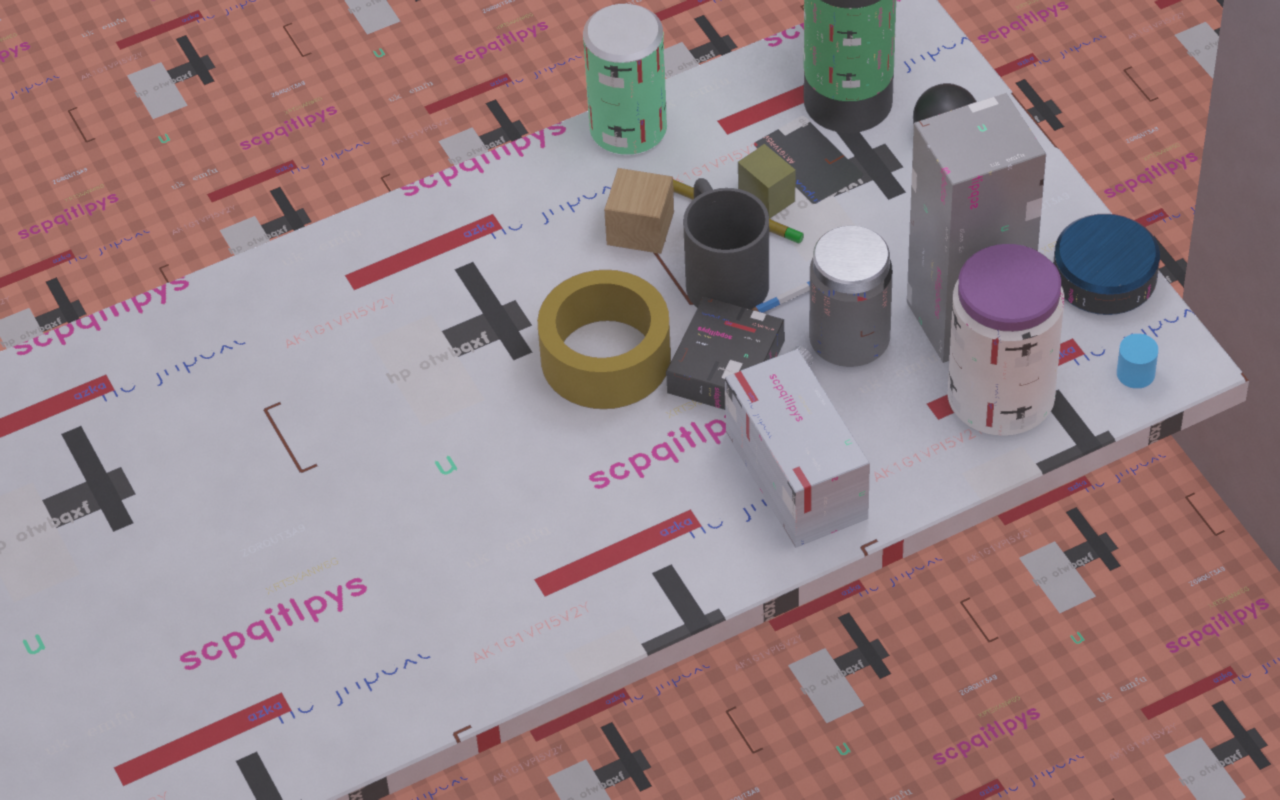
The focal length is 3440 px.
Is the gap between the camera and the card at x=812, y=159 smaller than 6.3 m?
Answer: Yes.
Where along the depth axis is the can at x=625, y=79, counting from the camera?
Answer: 2.82 m.
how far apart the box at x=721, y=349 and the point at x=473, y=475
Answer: 0.22 m.
